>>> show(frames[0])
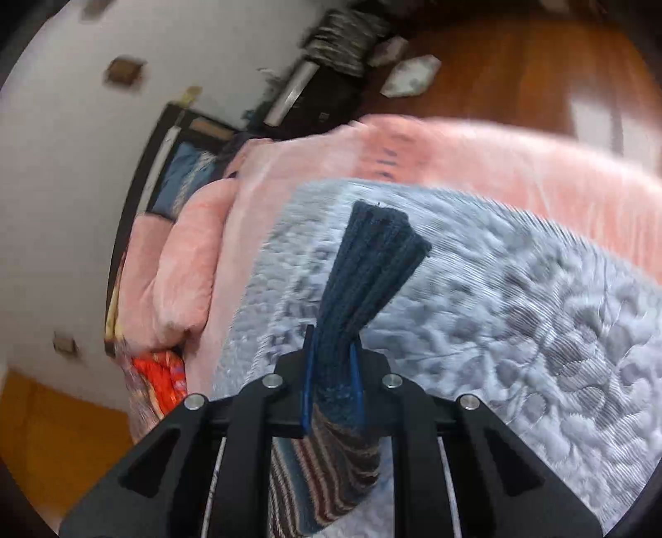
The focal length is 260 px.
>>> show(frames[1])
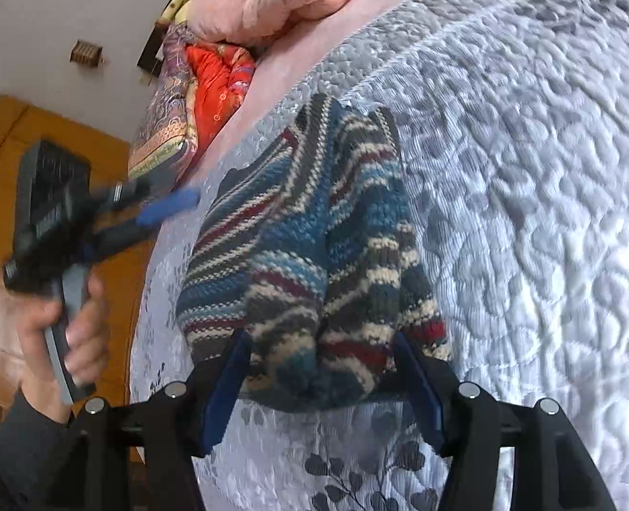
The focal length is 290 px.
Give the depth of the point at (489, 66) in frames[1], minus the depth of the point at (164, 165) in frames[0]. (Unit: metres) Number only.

-1.063

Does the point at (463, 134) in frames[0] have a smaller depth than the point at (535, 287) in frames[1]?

Nope

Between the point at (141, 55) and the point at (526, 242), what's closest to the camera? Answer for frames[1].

point at (526, 242)

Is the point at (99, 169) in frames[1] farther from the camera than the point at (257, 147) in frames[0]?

Yep

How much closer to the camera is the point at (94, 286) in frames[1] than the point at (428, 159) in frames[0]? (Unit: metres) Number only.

0.043

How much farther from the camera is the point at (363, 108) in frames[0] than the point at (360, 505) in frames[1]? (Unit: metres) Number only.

1.150

